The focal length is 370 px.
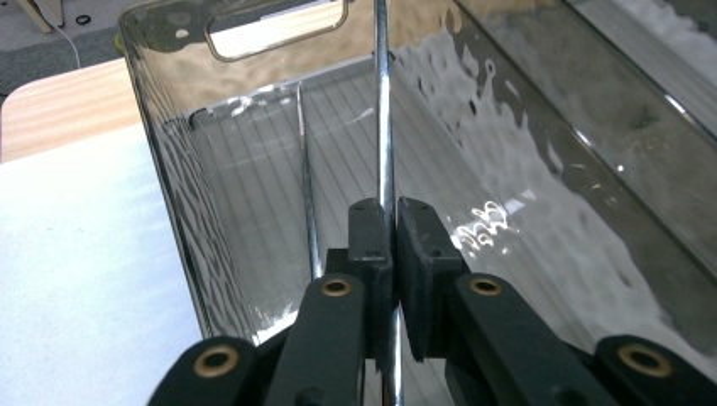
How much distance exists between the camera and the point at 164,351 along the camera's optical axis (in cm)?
17.3

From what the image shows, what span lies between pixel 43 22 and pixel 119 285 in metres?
1.557

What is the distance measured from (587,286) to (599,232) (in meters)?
0.033

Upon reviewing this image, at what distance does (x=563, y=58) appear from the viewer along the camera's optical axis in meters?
0.193

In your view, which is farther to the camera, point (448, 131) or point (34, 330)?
point (448, 131)

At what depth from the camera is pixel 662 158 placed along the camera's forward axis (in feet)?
0.532

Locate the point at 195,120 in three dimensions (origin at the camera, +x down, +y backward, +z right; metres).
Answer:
(-0.053, -0.235, -0.105)

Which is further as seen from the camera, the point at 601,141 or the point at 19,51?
the point at 19,51

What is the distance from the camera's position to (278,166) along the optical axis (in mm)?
220

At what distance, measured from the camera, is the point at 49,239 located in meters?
0.197

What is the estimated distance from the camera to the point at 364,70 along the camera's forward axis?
0.258 metres

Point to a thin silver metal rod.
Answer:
(383, 119)

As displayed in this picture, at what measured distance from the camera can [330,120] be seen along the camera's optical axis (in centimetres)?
23.7

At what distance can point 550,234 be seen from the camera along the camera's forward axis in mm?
180

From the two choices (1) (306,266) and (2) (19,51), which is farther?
(2) (19,51)

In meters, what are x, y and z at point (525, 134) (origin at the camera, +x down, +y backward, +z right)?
(-0.032, -0.170, 0.077)

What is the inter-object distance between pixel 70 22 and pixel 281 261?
160.3 centimetres

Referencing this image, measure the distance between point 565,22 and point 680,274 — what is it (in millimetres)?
130
